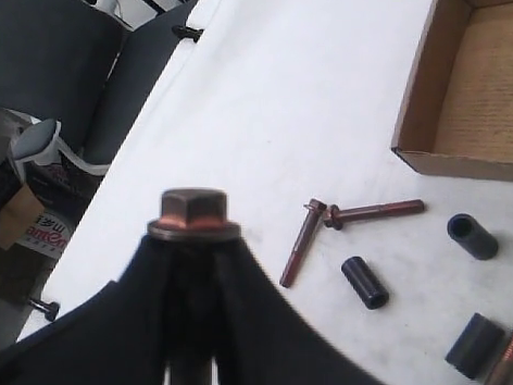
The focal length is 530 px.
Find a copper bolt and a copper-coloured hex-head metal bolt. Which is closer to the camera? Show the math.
Copper bolt: pixel (316, 207), depth ≈ 42.7 cm
Copper-coloured hex-head metal bolt: pixel (192, 212), depth ≈ 10.8 cm
Comparison: 10.8 < 42.7
Closer to the camera: copper-coloured hex-head metal bolt
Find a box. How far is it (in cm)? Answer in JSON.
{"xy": [471, 111], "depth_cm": 38.7}
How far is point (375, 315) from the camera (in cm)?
36.6
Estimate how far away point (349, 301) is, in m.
0.38
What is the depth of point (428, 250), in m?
0.36
